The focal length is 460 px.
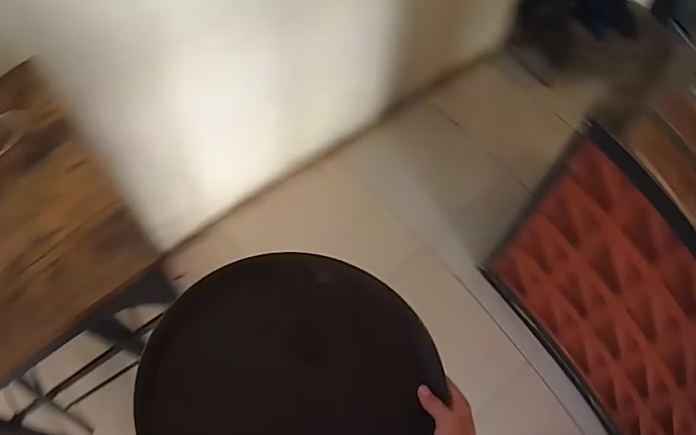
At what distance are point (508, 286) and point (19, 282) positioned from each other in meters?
1.58

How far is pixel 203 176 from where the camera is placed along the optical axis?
1.52 metres

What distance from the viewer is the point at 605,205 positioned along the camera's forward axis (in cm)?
116.0

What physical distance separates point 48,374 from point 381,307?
1.26 metres

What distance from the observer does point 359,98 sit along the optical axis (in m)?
1.85

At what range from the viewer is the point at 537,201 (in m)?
1.39

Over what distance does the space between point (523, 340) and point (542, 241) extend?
0.42 m

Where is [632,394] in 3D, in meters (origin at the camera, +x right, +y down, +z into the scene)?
(1.106, 0.592, 1.394)

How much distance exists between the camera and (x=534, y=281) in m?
1.56

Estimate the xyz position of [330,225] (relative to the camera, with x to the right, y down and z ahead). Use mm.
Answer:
(-63, 30, 1704)

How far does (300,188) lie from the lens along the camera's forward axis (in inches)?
76.43

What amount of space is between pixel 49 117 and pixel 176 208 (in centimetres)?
90.6

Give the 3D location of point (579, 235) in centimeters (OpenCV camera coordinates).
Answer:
(72.2, 3.5, 129.8)

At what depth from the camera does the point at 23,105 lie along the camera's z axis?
0.68 metres

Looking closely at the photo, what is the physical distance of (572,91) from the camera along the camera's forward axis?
2.18m

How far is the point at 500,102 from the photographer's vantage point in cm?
234.3
